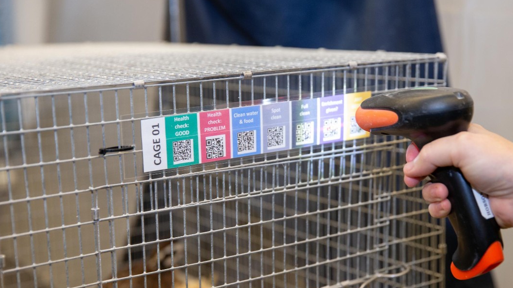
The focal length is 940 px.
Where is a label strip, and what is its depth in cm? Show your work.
Position in the image: (248, 130)
Endpoints: (142, 147), (369, 95)
Span in pixels = sqrt((369 - 142)^2 + (147 - 95)^2) = 233 px
True span ≈ 22.5 cm
Depth = focal length * true span / span in pixels = 940 * 22.5 / 233 = 90.8 cm
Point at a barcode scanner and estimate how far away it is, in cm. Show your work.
Position in the image: (463, 198)
Endpoints: (403, 90), (493, 267)
Span in pixels = sqrt((493 - 403)^2 + (267 - 90)^2) = 199 px
True span ≈ 18.2 cm
Depth = focal length * true span / span in pixels = 940 * 18.2 / 199 = 86.0 cm
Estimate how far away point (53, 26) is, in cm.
177.7
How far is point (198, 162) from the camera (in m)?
0.89
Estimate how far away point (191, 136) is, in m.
0.88
